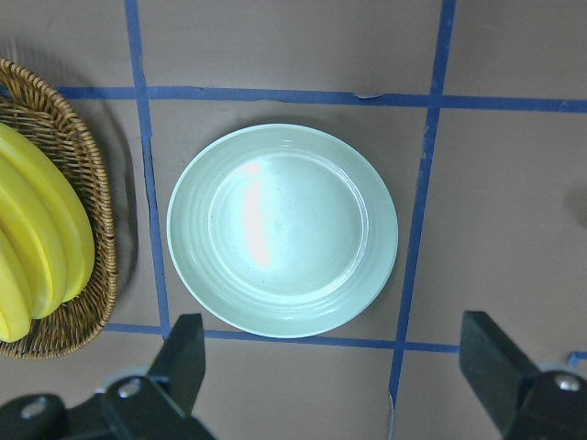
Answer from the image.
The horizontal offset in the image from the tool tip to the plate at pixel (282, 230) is 3.2 cm left.
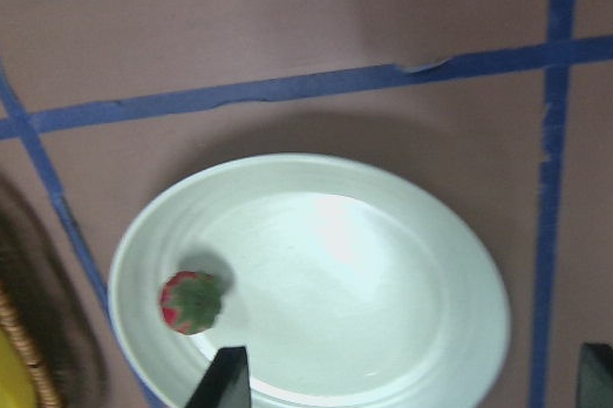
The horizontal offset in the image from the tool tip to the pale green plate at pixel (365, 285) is 1.8 cm left.
